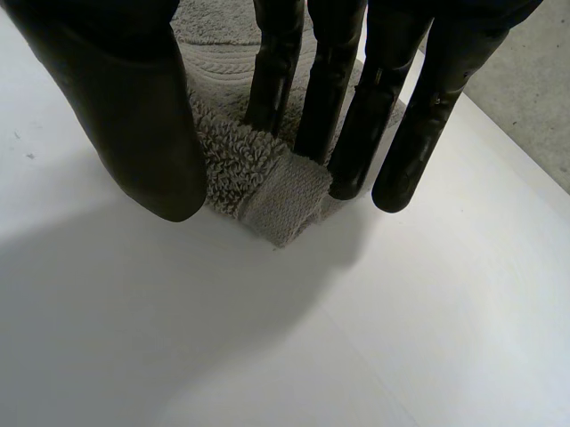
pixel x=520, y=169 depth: 448 millimetres.
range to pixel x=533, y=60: 489 millimetres.
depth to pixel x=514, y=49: 497 millimetres.
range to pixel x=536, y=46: 483 millimetres.
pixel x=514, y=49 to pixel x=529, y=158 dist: 158 millimetres.
